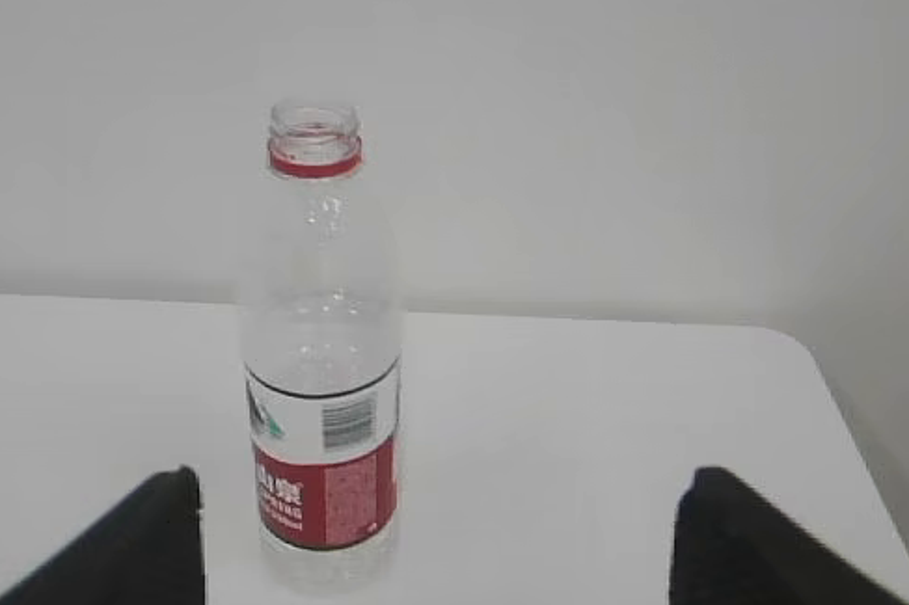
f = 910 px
For this image, determine the depth of the bottle at (323, 438). In inches, please. No need to be exact.
Answer:
14 in
Would the gripper have to move left or right to meet the bottle at (323, 438)?
Answer:
left
